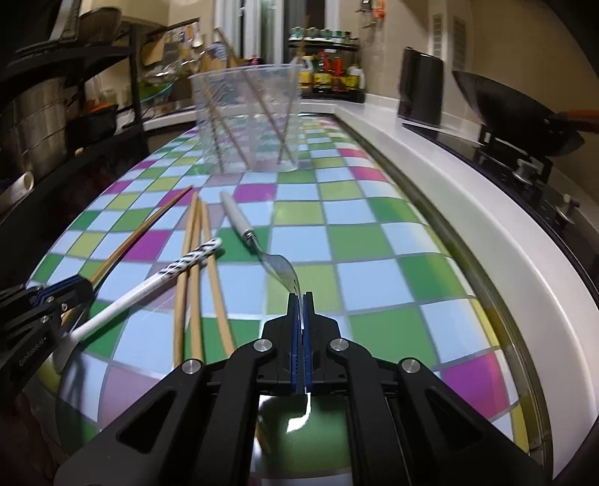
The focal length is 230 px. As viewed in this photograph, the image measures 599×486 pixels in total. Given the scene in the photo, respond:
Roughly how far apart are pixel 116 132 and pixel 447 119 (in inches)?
54.33

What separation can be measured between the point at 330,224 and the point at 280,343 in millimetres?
147

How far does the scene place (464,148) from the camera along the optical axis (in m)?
0.332

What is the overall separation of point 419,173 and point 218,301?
0.840ft

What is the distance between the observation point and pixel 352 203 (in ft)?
0.791

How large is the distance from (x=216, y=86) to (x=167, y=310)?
0.909 ft

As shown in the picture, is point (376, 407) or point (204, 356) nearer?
point (376, 407)

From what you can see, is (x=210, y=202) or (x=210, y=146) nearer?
(x=210, y=202)

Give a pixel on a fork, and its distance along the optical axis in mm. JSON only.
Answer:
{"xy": [280, 268], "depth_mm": 168}

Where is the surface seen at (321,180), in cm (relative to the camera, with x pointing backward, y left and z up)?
(-28.9, -3.0, 8.3)

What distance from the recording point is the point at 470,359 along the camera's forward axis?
0.328ft

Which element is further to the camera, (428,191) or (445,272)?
(428,191)

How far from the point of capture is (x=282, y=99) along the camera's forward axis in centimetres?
25.8

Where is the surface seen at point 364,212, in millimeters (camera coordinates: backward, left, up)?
(-227, -67, 33)

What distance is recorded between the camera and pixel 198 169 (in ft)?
1.090

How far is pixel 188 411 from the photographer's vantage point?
0.048 m

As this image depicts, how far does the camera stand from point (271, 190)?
0.269 metres

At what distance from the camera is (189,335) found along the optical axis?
0.122 meters
